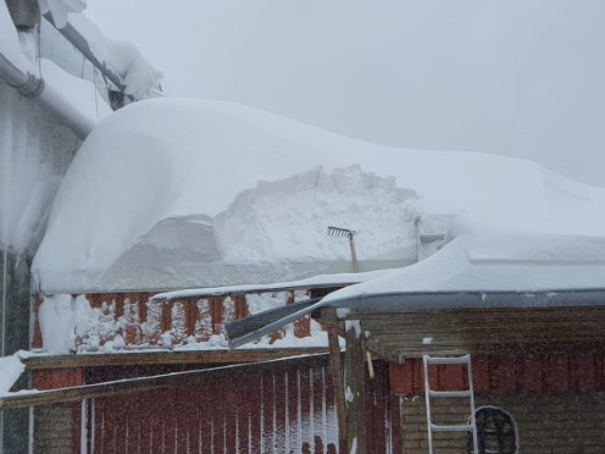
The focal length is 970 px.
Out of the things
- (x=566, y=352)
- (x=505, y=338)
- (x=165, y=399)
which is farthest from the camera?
(x=165, y=399)

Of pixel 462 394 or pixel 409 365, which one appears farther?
pixel 409 365

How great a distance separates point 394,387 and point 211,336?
1.93 meters

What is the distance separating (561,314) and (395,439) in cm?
427

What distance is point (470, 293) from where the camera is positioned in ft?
16.4

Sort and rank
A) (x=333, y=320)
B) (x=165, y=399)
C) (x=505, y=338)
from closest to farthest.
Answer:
(x=333, y=320) < (x=505, y=338) < (x=165, y=399)

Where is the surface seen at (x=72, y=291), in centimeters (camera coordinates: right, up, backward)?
(-240, -67, -1014)

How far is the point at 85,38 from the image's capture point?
1356 cm

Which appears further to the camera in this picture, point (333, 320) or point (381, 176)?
point (381, 176)

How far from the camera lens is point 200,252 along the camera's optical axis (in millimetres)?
9948

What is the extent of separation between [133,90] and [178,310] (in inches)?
260

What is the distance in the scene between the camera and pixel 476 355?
8796mm

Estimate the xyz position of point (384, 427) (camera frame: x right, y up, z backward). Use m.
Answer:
(0.81, -1.98, -9.60)

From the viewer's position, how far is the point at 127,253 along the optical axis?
10.0 metres

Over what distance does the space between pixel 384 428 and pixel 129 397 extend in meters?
2.67

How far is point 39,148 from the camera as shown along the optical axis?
1148cm

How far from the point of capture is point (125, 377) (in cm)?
1019

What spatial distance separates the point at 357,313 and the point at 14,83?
635 cm

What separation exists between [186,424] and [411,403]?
2.42m

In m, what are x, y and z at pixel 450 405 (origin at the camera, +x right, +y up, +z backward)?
(1.37, -1.65, -8.95)

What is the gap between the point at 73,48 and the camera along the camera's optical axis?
1308 centimetres

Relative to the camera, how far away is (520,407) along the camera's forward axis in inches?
348

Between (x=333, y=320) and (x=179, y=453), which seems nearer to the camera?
(x=333, y=320)
